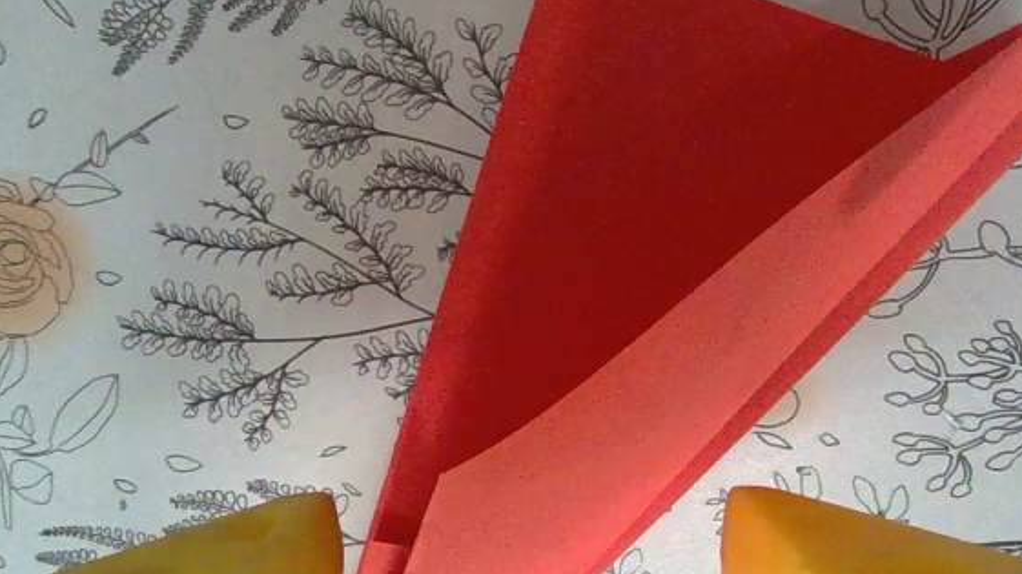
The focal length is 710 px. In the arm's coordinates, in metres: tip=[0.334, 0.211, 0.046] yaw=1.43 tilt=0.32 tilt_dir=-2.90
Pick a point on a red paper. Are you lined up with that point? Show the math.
Red paper: pixel (720, 166)
Spot straight below the gripper: (552, 442)
Error right in the image ≈ 0.027 m
Error up in the image ≈ 0.046 m
Image right, in the arm's axes = (cos(yaw), sin(yaw)) = (cos(1.43), sin(1.43)) = (0.140, 0.990)
Image up, in the arm's axes = (-sin(yaw), cos(yaw)) = (-0.990, 0.140)
Move = error right × image right + error up × image up = 0.027 × (0.140, 0.990) + 0.046 × (-0.990, 0.140) = (-0.042, 0.033) m
Goal = tip + move = (0.334, 0.211) + (-0.042, 0.033) = (0.292, 0.244) m
Distance to move = √((-0.042)² + 0.033²) = 0.053 m
Lined up (within 0.02 m)? 0.053 ≥ 0.02, so no
